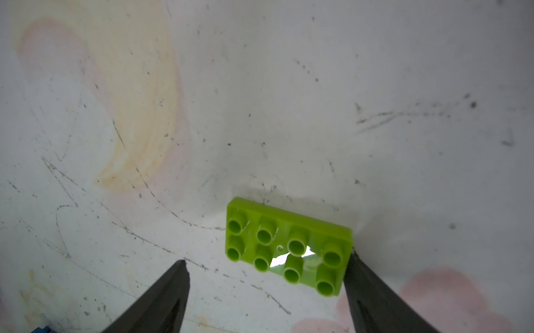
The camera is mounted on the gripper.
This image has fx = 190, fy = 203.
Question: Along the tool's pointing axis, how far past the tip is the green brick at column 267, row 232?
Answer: 9 mm

